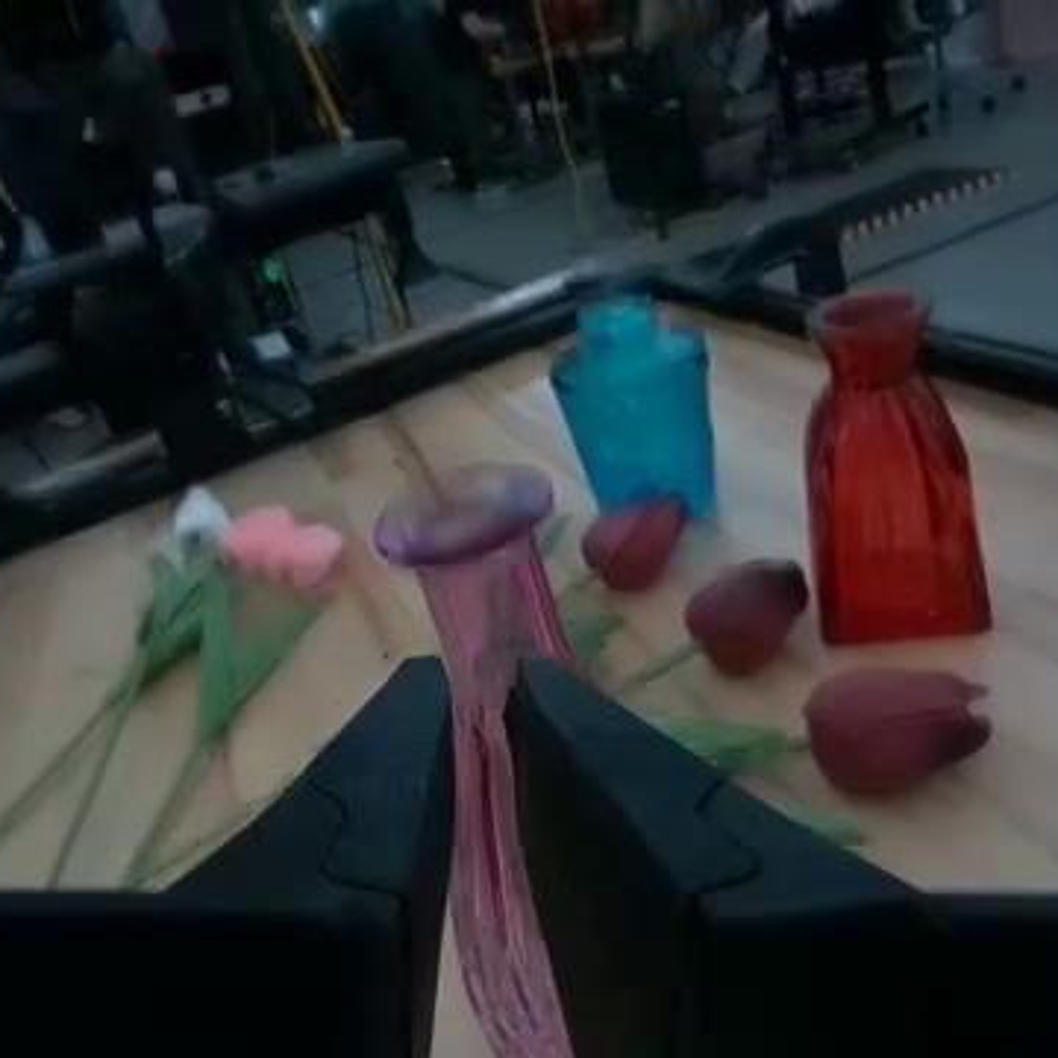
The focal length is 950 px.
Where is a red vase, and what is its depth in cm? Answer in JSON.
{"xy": [900, 577], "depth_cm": 30.8}
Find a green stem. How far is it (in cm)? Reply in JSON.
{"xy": [686, 650], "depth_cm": 34.8}
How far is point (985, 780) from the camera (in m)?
0.258
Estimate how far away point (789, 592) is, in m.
0.322
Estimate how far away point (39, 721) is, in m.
0.454
